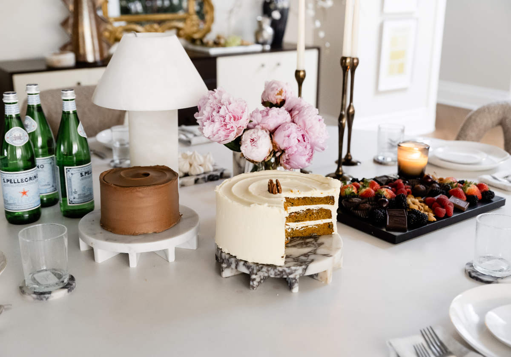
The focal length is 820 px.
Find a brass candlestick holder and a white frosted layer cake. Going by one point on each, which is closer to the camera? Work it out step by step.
Brass candlestick holder: pixel (342, 121), depth ≈ 216.8 cm
White frosted layer cake: pixel (273, 213), depth ≈ 157.8 cm
Compare the depths: 157.8 < 216.8
Closer to the camera: white frosted layer cake
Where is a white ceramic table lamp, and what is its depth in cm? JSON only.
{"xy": [150, 93], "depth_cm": 180.7}
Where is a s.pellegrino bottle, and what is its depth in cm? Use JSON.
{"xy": [73, 161], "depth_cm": 197.2}
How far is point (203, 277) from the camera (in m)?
1.680
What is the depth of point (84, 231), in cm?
173.9
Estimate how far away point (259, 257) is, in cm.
160.4
